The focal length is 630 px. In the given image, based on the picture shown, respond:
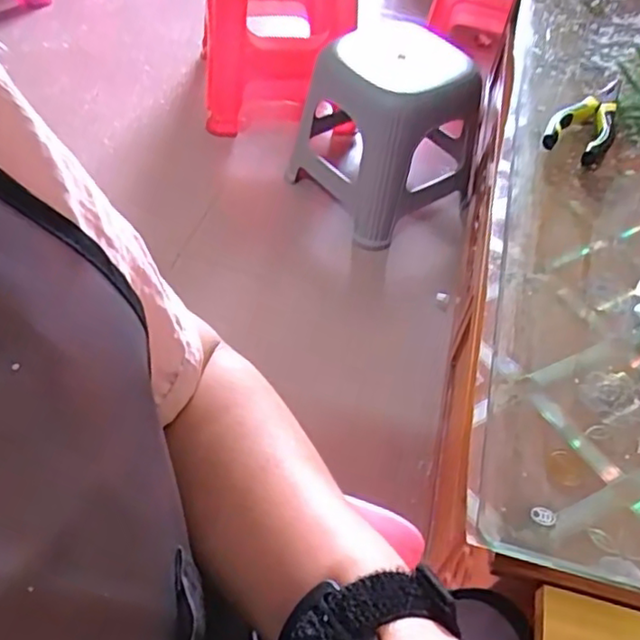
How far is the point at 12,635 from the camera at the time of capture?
165 millimetres

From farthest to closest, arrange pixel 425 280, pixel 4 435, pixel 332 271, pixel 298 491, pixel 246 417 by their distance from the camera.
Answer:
pixel 332 271 > pixel 425 280 > pixel 246 417 > pixel 298 491 > pixel 4 435

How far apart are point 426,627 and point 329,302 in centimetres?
112.3

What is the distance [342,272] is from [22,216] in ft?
3.667

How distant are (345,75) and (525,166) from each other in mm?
660

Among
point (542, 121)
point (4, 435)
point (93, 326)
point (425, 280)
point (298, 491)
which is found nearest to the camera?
point (4, 435)

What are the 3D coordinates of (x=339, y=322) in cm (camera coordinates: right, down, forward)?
(4.2, 0.6, 132.5)

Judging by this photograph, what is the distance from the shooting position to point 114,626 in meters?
0.194

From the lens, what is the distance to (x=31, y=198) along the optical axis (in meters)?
0.196

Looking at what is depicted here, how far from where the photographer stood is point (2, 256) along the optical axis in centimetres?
18.3

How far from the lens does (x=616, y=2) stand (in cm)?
79.4

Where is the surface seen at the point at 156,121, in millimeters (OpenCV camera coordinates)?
(-393, -478, 1524)

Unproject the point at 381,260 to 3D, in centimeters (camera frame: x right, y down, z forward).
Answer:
(12.0, -11.6, 123.6)

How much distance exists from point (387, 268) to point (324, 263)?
0.156 meters

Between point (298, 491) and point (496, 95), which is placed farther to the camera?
point (496, 95)

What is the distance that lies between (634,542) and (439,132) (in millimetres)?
989

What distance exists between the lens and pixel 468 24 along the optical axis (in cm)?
157.4

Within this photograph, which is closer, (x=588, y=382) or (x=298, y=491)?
(x=298, y=491)

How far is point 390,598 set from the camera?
0.229 metres

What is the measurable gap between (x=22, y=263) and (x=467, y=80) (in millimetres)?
1028

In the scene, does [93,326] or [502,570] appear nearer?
[93,326]

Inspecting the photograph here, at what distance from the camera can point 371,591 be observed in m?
0.231

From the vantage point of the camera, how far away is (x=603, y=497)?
36.4 centimetres
